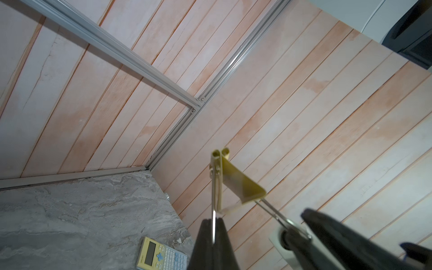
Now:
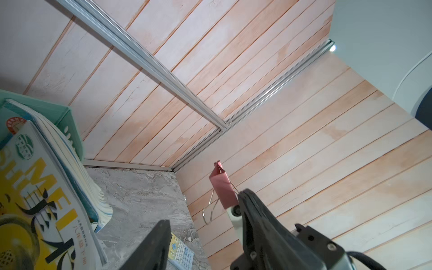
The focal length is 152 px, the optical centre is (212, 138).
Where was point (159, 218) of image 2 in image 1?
[136, 229]
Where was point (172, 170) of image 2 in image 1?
[147, 168]
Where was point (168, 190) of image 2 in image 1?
[144, 191]
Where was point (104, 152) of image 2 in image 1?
[34, 164]
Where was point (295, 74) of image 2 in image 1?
[265, 29]
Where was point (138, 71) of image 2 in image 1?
[39, 26]
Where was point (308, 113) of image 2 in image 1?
[286, 71]
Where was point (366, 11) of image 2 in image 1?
out of view
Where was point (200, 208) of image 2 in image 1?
[187, 202]
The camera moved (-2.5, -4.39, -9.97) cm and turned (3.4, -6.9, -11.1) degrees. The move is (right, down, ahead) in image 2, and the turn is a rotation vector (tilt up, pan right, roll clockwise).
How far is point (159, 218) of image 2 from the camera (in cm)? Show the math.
Same point in image 1: (136, 229)
Lens distortion: small, but non-square pixels can throw off triangulation
Estimated depth ≈ 58.1 cm
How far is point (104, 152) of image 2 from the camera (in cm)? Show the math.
Same point in image 1: (34, 164)
Lens distortion: small
Corrected for the turn = (34, 164) rotated by (-3.4, 6.9, 11.1) degrees = (69, 140)
Parallax in x = 69 − 104 = -35 px
Pixels from centre = 69 − 212 = -143 px
Depth = (focal length × move right − pixels from centre × move ahead) / parallax = (152 × (-2.5) − (-143) × (-9.97)) / (-35) = (-380 − 1425.71) / (-35) = -1805.71 / (-35) = 51.6 cm
